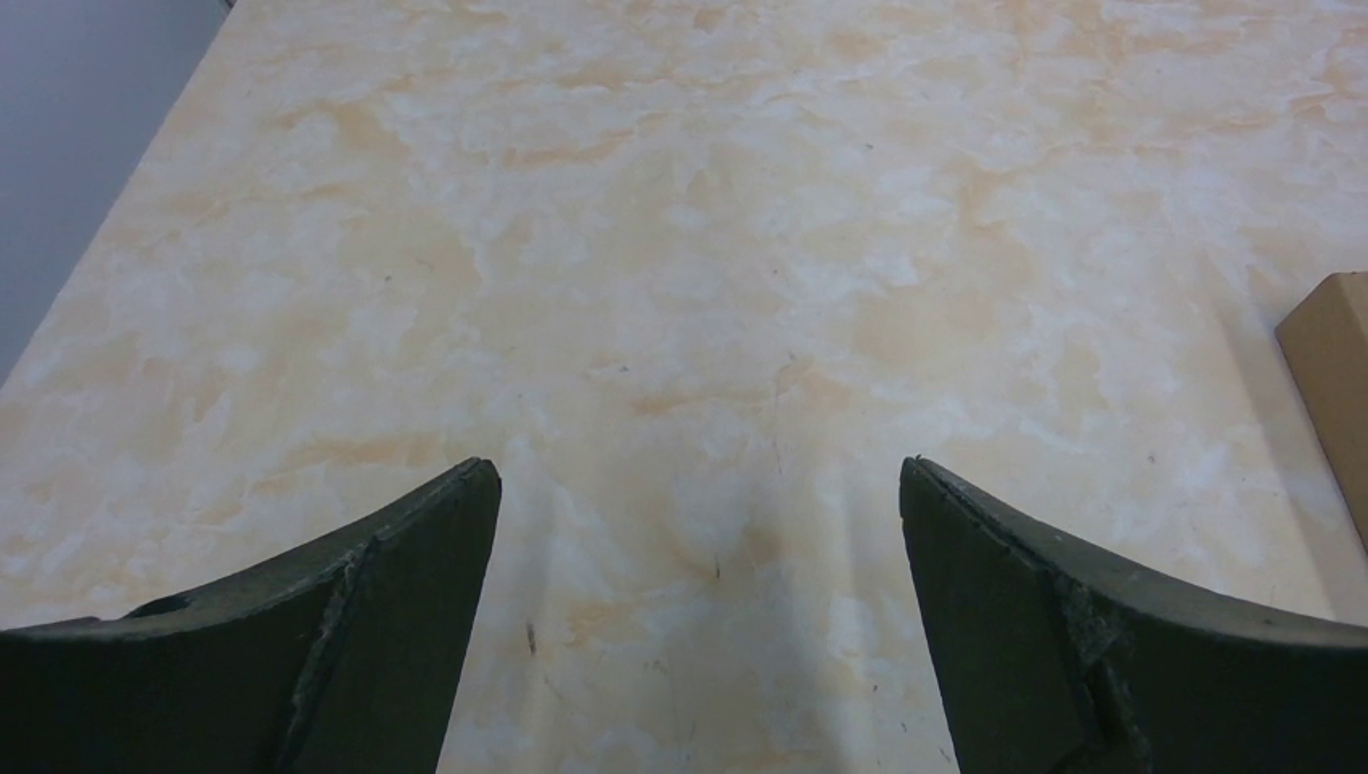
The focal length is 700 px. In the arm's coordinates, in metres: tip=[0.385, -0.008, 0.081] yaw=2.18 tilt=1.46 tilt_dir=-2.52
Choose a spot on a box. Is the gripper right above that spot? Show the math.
Box: at (1333, 395)
Going straight down, the gripper lands at: (712, 577)
Error right in the picture ≈ 0.188 m
Error up in the picture ≈ 0.047 m
Picture right, in the arm's axes = (cos(yaw), sin(yaw)) = (cos(2.18), sin(2.18)) = (-0.572, 0.820)
Picture up, in the arm's axes = (-sin(yaw), cos(yaw)) = (-0.820, -0.572)
Move = error right * picture right + error up * picture up = 0.188 * (-0.572, 0.820) + 0.047 * (-0.820, -0.572) = (-0.146, 0.127) m
Goal = tip + move = (0.385, -0.008) + (-0.146, 0.127) = (0.239, 0.119) m
Length of the move = sqrt((-0.146)^2 + 0.127^2) = 0.194 m
Lined up (within 0.02 m)? 0.194 >= 0.02, so no
